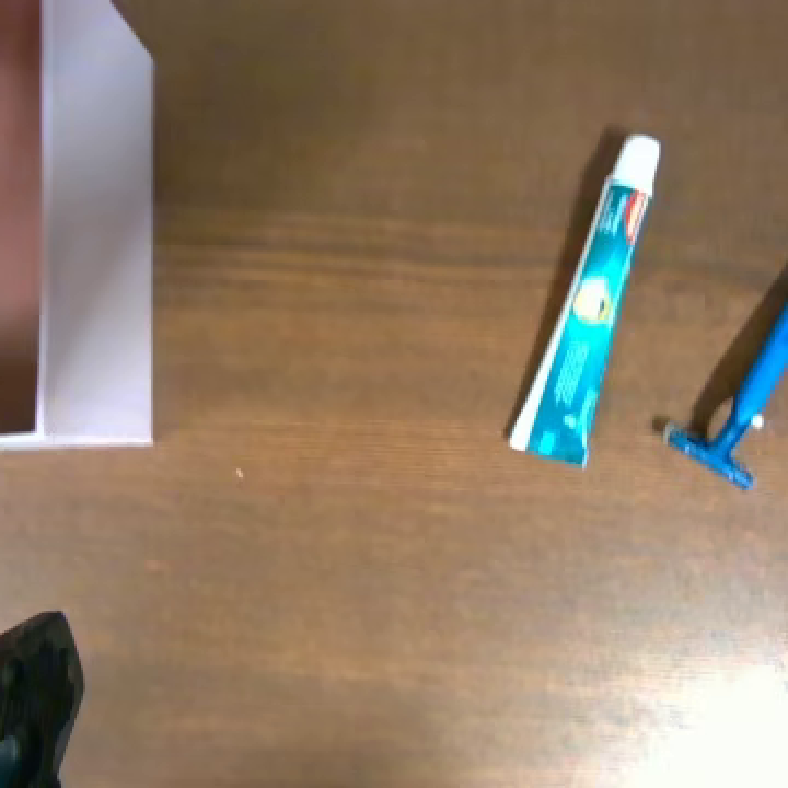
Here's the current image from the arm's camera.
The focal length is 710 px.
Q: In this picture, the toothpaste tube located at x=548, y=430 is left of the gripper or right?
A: Right, no doubt.
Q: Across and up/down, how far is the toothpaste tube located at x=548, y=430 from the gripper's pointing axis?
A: The gripper should go 0.056 meters to the right and 0.075 meters down.
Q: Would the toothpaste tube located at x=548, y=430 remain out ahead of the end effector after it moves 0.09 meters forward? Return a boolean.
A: True
